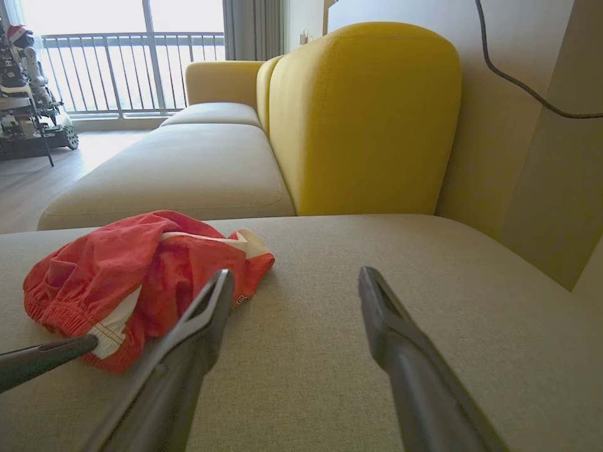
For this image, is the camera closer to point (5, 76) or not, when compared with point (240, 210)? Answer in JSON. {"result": false}
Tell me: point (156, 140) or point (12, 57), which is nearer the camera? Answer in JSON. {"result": "point (156, 140)"}
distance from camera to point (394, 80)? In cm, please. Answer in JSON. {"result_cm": 55.1}
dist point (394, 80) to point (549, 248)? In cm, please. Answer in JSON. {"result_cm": 40.0}
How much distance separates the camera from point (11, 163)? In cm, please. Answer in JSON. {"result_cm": 212.6}
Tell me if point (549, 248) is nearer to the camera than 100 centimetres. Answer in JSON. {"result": true}
